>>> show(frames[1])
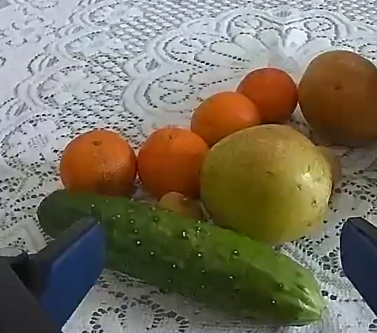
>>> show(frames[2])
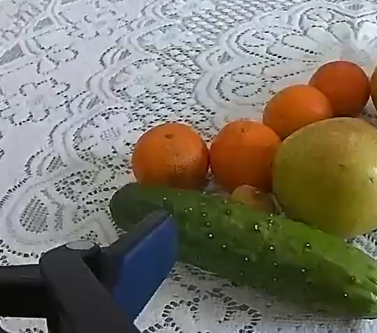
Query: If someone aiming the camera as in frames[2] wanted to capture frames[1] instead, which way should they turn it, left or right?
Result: right
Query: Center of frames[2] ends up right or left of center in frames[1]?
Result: left
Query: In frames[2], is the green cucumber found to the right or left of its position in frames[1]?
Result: right
